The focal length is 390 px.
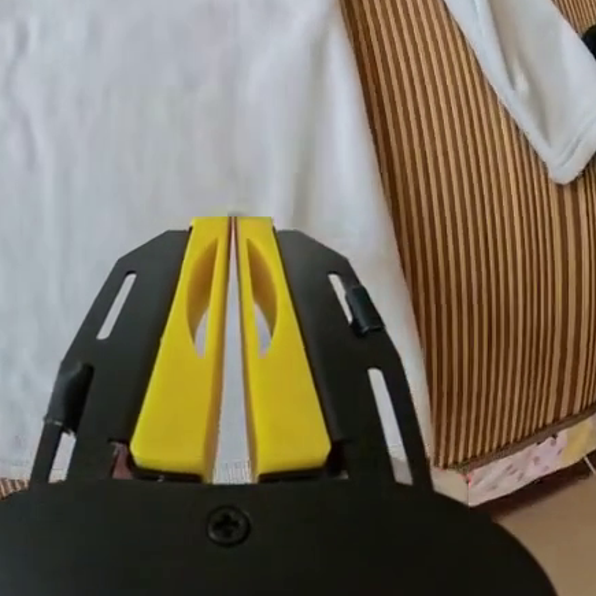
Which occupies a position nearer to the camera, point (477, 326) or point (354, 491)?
point (354, 491)

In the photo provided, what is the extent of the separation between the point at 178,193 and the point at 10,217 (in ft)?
0.49

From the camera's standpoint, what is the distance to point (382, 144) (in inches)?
11.47

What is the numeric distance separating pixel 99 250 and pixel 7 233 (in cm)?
8.8

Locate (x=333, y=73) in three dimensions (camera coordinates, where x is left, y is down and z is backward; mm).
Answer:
(-31, -158, -249)

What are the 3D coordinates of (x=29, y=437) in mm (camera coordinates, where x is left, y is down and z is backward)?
(229, 135, -281)

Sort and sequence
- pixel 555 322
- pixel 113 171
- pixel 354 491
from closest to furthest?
1. pixel 354 491
2. pixel 113 171
3. pixel 555 322

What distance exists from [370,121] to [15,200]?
30.1 centimetres

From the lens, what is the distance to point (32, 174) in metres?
0.25

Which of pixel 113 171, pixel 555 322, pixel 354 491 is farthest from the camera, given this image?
pixel 555 322

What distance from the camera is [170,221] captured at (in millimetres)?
268

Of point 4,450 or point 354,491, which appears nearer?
point 354,491

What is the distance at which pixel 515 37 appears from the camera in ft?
0.93

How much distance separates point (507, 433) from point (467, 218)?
0.720 feet

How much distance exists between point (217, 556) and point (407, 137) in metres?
0.31

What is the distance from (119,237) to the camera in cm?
26.7

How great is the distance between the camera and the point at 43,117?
24.4 centimetres

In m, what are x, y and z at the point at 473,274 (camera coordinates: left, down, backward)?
(-0.153, -0.016, -0.325)

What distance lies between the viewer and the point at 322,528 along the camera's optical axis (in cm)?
5.2

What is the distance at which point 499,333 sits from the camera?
34.0 cm

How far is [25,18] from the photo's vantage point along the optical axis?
0.745 ft

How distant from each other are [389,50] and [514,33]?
5.26 inches
